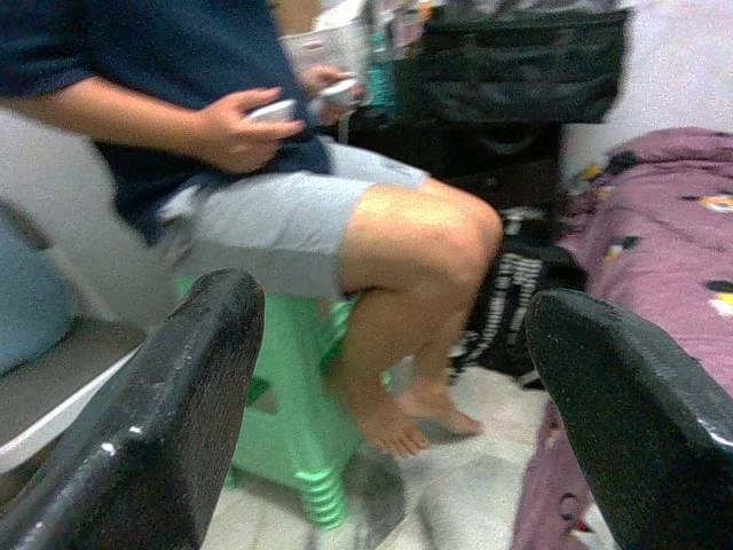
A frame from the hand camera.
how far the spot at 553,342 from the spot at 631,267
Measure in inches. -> 35.2 inches
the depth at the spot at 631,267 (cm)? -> 86.3 centimeters
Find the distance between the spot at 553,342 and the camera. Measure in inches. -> 3.7 inches
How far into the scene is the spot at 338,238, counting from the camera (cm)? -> 58.0 centimeters
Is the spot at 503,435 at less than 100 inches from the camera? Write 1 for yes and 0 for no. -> 1
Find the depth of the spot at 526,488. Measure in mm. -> 940 millimeters
